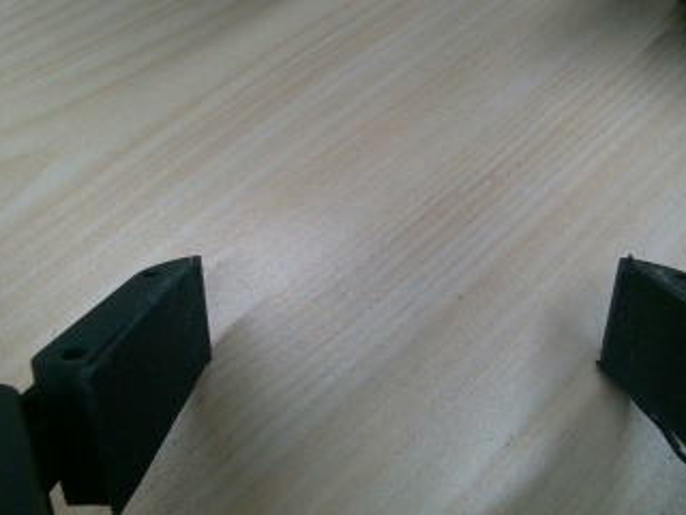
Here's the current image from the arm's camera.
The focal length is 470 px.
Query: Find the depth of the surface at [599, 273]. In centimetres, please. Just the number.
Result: 10.9
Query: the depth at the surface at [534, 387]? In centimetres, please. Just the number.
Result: 9.8
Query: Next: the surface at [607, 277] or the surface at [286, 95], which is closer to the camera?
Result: surface at [607, 277]
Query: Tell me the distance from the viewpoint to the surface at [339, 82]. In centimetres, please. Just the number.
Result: 14.1
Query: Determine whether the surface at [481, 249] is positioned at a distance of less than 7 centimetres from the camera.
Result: no
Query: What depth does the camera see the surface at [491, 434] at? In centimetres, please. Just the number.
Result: 9.4
